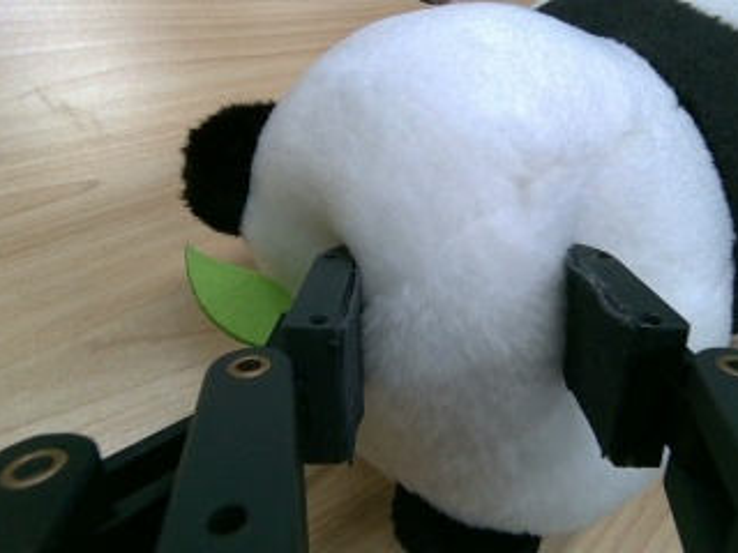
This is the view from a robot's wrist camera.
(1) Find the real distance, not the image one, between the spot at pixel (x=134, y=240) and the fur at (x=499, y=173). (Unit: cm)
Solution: 13.3
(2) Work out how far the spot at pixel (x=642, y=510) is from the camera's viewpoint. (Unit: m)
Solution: 0.169
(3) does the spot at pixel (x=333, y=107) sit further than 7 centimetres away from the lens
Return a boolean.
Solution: True
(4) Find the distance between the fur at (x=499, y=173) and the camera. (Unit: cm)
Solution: 8.5
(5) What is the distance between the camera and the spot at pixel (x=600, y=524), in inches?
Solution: 6.4
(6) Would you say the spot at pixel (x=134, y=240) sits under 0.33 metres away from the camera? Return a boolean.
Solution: True
